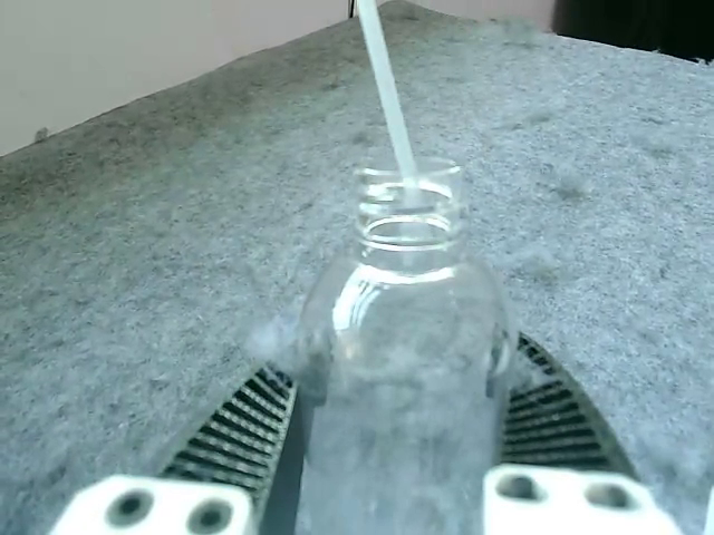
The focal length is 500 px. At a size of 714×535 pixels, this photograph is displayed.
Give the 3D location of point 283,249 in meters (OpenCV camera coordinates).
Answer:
(-0.043, -0.011, 0.302)

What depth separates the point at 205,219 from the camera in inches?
12.85

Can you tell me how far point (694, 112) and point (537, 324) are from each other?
11.51 inches

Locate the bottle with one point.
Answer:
(407, 336)

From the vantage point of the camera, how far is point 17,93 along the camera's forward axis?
39.0 centimetres

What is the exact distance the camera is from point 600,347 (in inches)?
9.42

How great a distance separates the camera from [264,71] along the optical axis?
500mm

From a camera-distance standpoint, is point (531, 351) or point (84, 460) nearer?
point (531, 351)

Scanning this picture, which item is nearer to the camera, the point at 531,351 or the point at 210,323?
the point at 531,351

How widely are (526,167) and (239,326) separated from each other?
23.0cm

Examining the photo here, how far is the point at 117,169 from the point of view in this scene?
0.375 m

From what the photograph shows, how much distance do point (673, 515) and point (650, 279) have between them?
0.130m

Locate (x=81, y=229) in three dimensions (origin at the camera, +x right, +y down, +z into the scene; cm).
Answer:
(-17.6, -2.4, 32.4)

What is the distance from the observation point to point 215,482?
84 millimetres

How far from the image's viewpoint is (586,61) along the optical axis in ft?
1.628

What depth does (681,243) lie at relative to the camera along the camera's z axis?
29.2cm

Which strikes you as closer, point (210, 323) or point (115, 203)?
point (210, 323)

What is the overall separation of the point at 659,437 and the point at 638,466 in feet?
0.058

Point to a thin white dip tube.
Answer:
[385,90]
